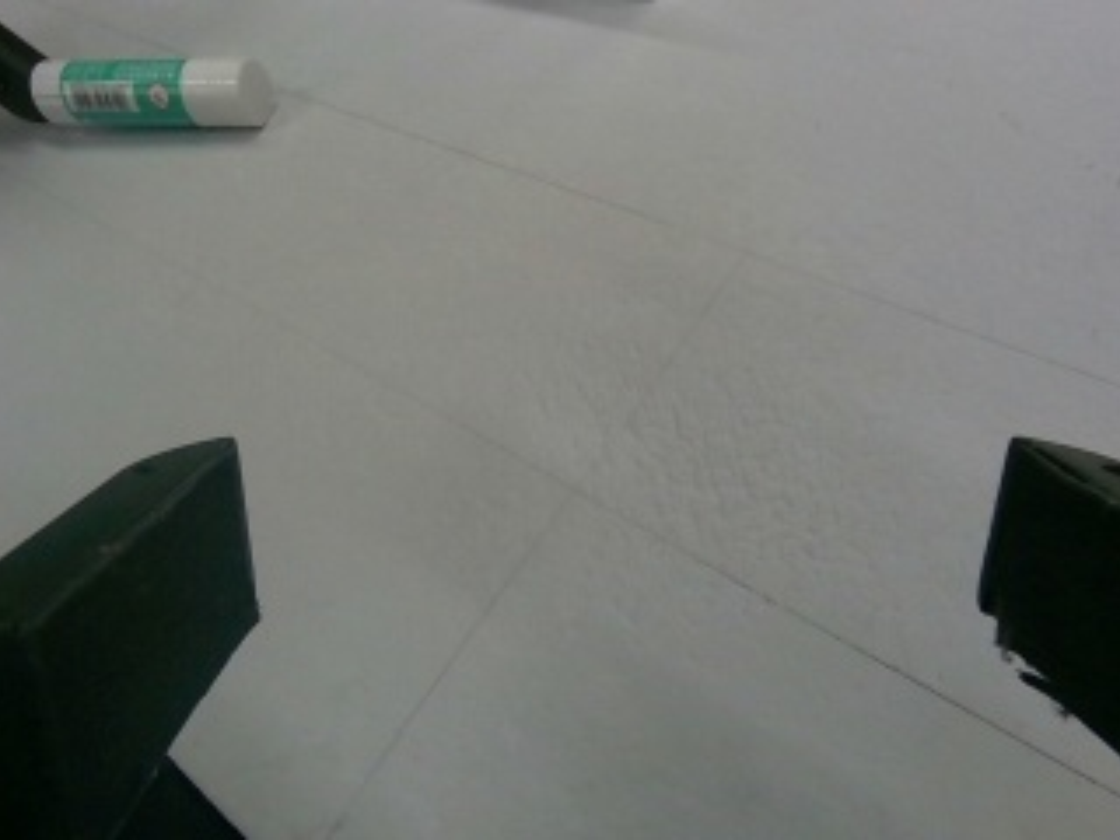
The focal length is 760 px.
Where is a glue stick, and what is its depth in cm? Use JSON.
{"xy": [134, 92], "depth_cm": 30.0}
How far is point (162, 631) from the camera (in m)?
0.073
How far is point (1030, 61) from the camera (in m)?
0.253
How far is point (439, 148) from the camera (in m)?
0.283
